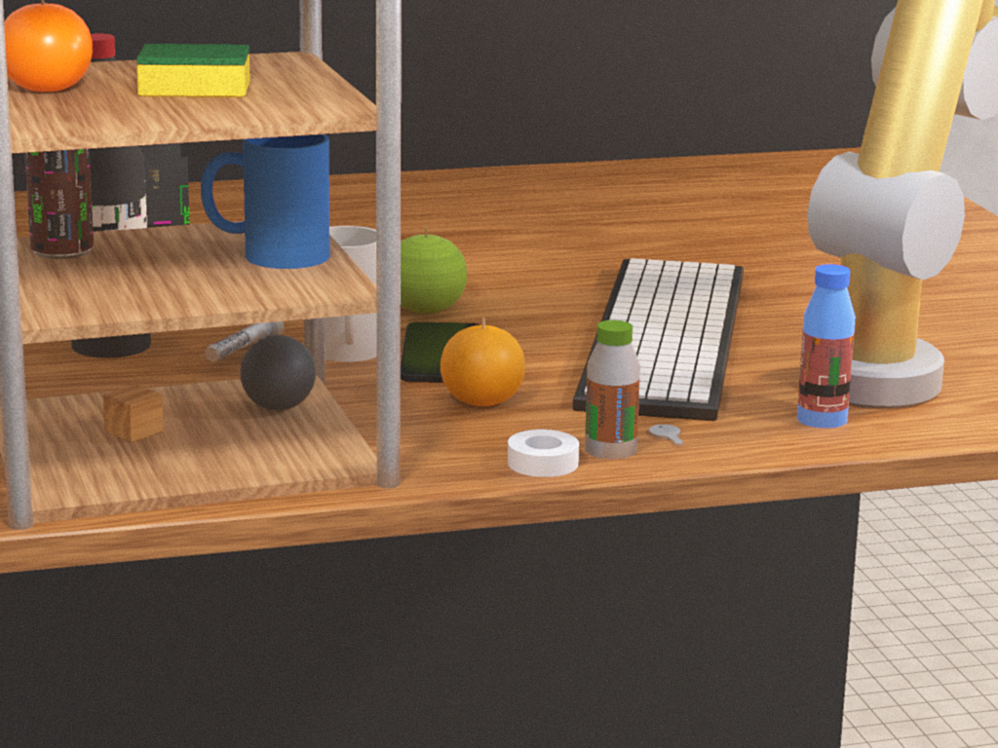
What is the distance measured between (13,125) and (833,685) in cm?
186.1

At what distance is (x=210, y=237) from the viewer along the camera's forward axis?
1961mm

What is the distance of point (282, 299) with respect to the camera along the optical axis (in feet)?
5.910

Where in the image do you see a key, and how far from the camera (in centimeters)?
(667,433), 196.9 centimeters

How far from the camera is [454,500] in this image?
1837 millimetres

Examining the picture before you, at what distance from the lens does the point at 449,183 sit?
9.027ft

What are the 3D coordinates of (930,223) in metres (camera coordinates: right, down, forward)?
(0.385, -0.134, 2.006)

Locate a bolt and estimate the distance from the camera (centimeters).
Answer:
[243, 339], 214.2 centimeters

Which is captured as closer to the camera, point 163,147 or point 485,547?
point 163,147

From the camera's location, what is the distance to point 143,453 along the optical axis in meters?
1.887

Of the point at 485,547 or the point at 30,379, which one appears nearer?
the point at 30,379

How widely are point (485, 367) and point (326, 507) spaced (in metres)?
0.249

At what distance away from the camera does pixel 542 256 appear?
2.472 metres

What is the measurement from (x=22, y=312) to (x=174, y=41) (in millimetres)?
976

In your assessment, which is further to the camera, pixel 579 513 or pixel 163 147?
pixel 163 147

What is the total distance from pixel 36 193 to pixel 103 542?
31.1cm

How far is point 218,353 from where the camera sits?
6.909 feet

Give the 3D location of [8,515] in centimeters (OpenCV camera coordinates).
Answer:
(-38.5, 11.1, 176.3)

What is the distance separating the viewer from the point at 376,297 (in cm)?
180.3
